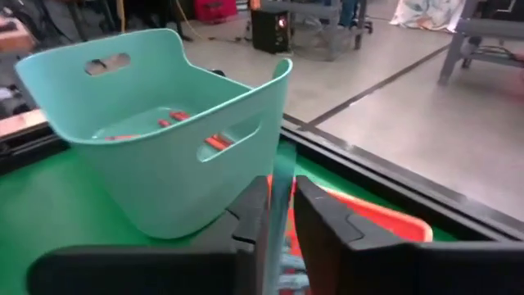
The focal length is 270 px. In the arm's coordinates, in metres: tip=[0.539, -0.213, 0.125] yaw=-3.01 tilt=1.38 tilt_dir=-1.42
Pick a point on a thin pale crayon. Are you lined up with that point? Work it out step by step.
Thin pale crayon: at (281, 197)
Where the gripper would land if it went straight down: (286, 191)
Gap right in the image ≈ -0.003 m
Gap up in the image ≈ -0.006 m
Image right, in the arm's axes = (cos(yaw), sin(yaw)) = (cos(-3.01), sin(-3.01)) = (-0.991, -0.131)
Image up, in the arm's axes = (-sin(yaw), cos(yaw)) = (0.131, -0.991)
Move = gap right · image right + gap up · image up = -0.003 · (-0.991, -0.131) + (-0.006) · (0.131, -0.991) = (0.002, 0.006) m
Target = tip + move = (0.539, -0.213) + (0.002, 0.006) = (0.541, -0.207) m
Length of the move = √(0.002² + 0.006²) = 0.006 m
Lined up (within 0.02 m)? 0.006 < 0.02, so yes
